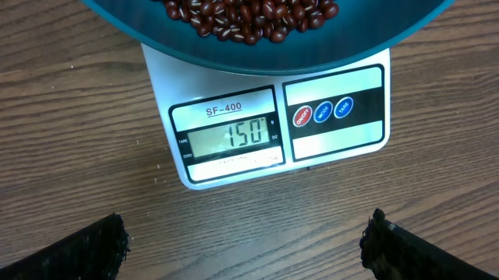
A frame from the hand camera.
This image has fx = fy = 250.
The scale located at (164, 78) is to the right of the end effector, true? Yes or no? no
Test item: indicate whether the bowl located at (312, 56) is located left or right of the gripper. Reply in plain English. Compared with the jaws, the bowl located at (312, 56) is off to the right.
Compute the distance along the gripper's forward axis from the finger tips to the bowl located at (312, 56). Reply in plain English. The fingertips would come level with the bowl located at (312, 56) after a forward move of 1.2 in.
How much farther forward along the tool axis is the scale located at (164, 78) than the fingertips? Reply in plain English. Measured along the approach axis, the fingertips are short of the scale located at (164, 78) by 3.4 in.
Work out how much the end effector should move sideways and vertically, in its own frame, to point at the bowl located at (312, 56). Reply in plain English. In the tool frame, pointing the fingers straight at the bowl located at (312, 56) calls for a shift of 1.0 in to the right and 2.3 in up.
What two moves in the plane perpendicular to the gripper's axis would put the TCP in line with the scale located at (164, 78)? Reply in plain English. The in-plane displacement from the gripper axis to the scale located at (164, 78) amounts to 2.1 in to the left and 1.5 in up.
